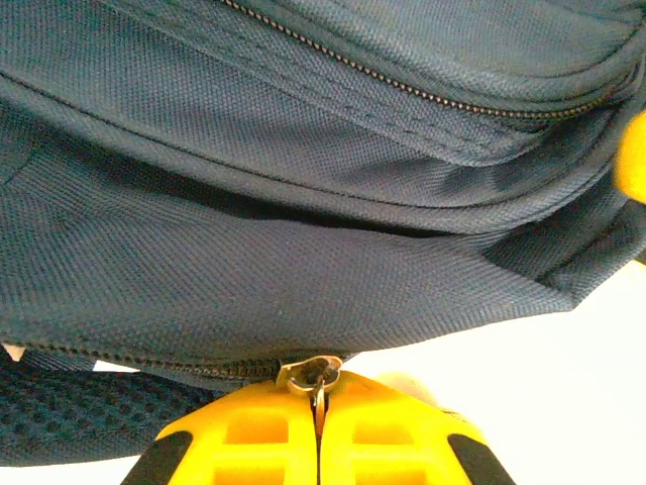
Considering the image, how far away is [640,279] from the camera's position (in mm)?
208

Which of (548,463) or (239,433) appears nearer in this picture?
(239,433)

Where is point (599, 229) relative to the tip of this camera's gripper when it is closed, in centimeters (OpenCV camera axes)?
(8.5, -3.9, 2.5)

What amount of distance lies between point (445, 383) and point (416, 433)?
127mm

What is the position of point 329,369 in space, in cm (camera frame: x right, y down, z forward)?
(0.3, 2.6, 8.3)

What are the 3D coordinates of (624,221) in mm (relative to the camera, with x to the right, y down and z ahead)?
(91, -7, 116)

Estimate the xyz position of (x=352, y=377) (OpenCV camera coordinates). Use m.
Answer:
(0.008, 0.028, 0.085)

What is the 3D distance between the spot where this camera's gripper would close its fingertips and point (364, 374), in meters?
0.085

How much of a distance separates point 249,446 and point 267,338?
0.095ft

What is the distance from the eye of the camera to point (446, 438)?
2.47 inches

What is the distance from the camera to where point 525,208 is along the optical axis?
11.2 cm

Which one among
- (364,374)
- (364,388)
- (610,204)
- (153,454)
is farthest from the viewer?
(364,374)

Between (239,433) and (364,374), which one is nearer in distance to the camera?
(239,433)

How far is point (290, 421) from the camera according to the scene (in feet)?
0.224

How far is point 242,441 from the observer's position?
69 mm

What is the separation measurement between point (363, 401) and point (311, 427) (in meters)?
0.013

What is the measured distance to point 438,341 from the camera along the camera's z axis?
18.2cm

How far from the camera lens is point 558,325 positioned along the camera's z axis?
0.644ft

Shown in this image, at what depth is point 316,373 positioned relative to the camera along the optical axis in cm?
8.6

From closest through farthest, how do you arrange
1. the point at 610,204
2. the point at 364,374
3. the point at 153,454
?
the point at 153,454 → the point at 610,204 → the point at 364,374

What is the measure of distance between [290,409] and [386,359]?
0.367 ft

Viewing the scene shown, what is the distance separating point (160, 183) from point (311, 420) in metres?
0.075

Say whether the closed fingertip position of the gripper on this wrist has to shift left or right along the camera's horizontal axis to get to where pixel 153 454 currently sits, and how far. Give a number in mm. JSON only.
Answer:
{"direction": "left", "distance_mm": 25}

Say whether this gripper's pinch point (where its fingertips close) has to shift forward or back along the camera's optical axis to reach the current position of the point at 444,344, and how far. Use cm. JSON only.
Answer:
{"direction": "forward", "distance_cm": 8.8}

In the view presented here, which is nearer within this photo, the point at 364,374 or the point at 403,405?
the point at 403,405

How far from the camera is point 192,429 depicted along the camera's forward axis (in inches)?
2.54
